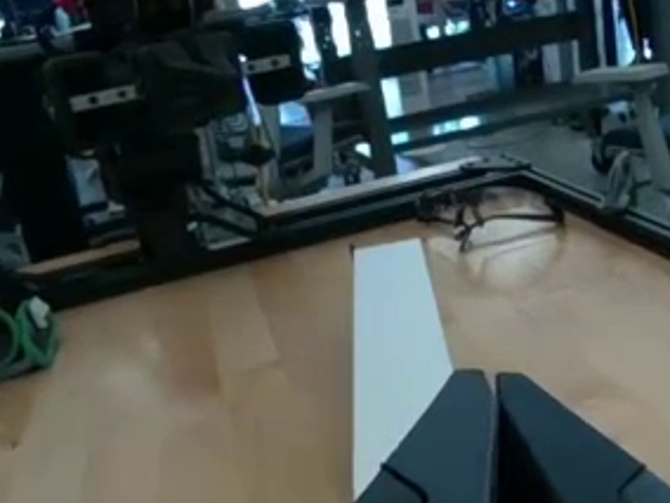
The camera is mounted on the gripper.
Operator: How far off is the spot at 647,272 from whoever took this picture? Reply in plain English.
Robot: Depth: 21.5 in.
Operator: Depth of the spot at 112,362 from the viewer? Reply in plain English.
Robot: Its depth is about 22.7 in.
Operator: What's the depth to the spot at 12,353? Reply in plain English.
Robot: 22.9 in, roughly.
